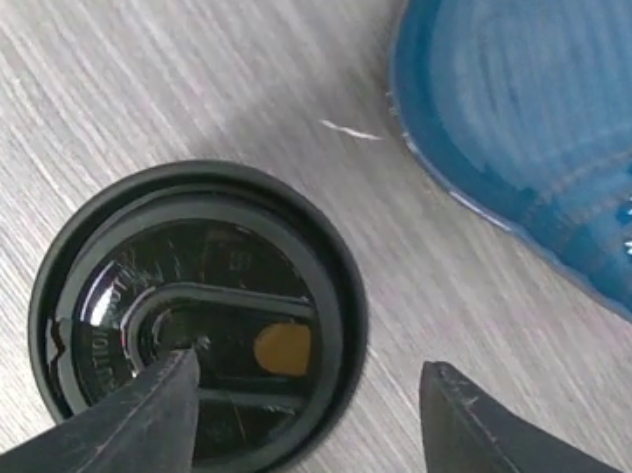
Input: Along the approach axis only, how far from the fingertips to the blue dish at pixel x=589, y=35 (inches)?
Output: 6.8
Input: Along the approach axis only, how far from the fingertips to the black sip lid at pixel x=205, y=257 (inches)?
Output: 1.2
Input: Could you work out how far sideways the hand must move to line up with the black sip lid at pixel x=205, y=257 (inches)?
Output: left 1.0
